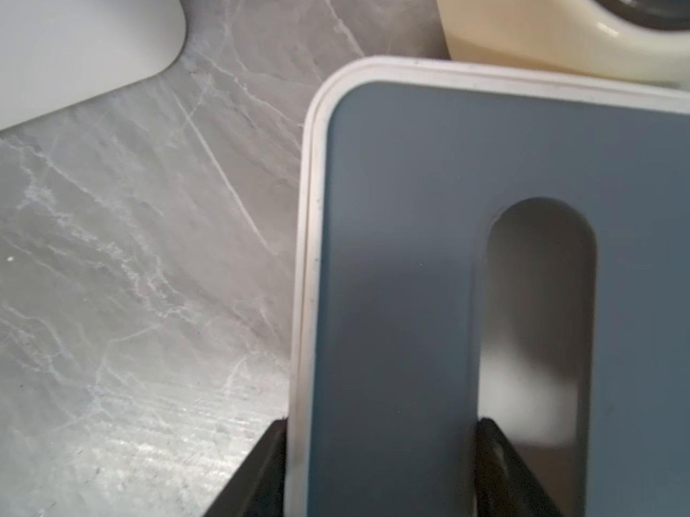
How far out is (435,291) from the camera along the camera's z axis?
0.088 meters

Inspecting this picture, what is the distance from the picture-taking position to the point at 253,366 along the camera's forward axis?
14.9 cm

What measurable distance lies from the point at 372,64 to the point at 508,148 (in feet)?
0.130

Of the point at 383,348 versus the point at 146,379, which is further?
the point at 146,379

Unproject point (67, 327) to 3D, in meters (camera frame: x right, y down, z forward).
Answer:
(-0.101, 0.023, 0.148)

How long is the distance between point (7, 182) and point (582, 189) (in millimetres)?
194

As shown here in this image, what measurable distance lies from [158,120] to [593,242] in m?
0.154

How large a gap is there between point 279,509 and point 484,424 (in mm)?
53

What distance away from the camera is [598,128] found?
86 mm

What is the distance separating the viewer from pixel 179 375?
0.149m

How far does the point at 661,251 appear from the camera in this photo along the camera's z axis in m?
0.087

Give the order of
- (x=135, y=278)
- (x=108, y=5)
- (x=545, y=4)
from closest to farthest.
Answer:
(x=545, y=4)
(x=108, y=5)
(x=135, y=278)

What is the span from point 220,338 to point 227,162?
0.210 ft

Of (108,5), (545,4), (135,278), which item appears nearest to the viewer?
(545,4)

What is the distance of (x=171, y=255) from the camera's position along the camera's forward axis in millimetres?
147

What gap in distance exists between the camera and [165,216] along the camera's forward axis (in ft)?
0.480

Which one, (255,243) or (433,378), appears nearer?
(433,378)

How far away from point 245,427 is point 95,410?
0.179 ft

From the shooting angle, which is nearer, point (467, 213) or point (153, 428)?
point (467, 213)

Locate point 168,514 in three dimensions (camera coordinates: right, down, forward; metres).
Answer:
(-0.065, 0.090, 0.151)

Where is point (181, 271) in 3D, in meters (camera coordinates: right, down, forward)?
(-0.062, 0.004, 0.147)

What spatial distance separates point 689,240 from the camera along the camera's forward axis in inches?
3.40

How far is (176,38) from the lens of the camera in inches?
5.39
